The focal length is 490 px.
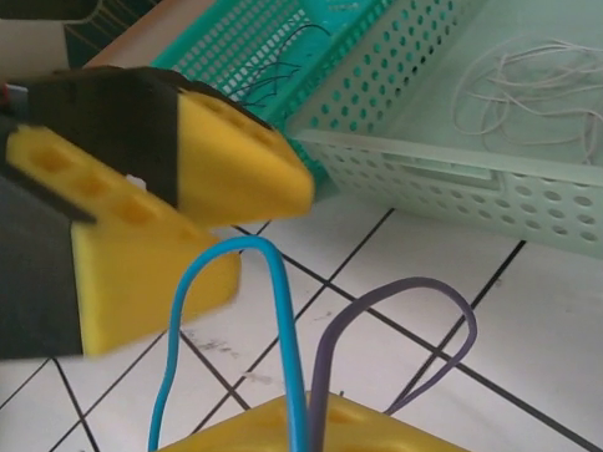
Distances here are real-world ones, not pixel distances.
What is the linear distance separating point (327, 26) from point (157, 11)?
0.251 m

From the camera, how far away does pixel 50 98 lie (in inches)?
6.00

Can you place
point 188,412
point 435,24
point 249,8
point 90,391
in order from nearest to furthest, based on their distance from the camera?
point 188,412
point 90,391
point 435,24
point 249,8

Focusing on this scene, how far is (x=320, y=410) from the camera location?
0.262 ft

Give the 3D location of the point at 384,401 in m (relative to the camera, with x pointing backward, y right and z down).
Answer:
(-0.277, 0.047, 0.100)

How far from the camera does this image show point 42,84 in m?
0.149

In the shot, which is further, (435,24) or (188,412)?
(435,24)

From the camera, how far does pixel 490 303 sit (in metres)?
0.287

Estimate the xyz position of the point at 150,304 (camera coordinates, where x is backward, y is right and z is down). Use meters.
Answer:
(-0.114, -0.035, 0.018)

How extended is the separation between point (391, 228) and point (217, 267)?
0.844 ft

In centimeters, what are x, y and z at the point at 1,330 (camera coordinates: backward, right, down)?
(-11.9, -7.4, 2.6)

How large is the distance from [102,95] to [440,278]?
226 millimetres

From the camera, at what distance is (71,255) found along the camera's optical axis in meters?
0.104

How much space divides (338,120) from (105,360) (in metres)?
0.280

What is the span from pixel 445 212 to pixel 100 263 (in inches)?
10.45

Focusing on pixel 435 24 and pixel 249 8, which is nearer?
pixel 435 24

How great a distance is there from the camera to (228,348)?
359mm

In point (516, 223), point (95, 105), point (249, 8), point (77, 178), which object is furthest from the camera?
point (249, 8)

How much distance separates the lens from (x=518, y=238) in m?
0.303

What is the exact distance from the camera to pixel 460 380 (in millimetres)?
266

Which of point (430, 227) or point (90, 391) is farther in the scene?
point (90, 391)

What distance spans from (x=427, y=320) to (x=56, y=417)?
311 millimetres

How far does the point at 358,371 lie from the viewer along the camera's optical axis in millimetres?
297
